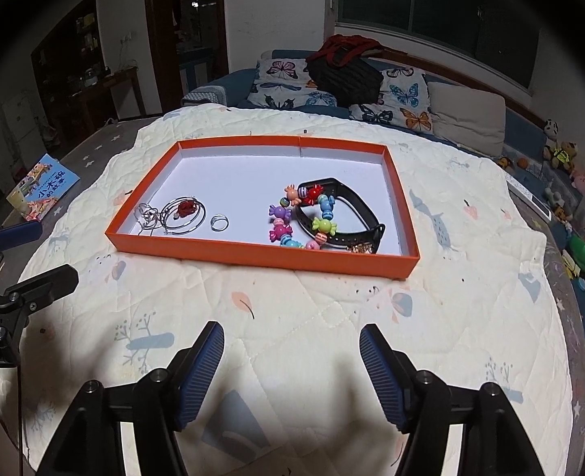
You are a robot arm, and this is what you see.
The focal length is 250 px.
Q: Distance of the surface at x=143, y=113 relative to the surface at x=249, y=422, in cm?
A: 305.6 cm
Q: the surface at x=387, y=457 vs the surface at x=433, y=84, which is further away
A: the surface at x=433, y=84
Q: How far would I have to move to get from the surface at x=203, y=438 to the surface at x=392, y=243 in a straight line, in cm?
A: 22.3 cm
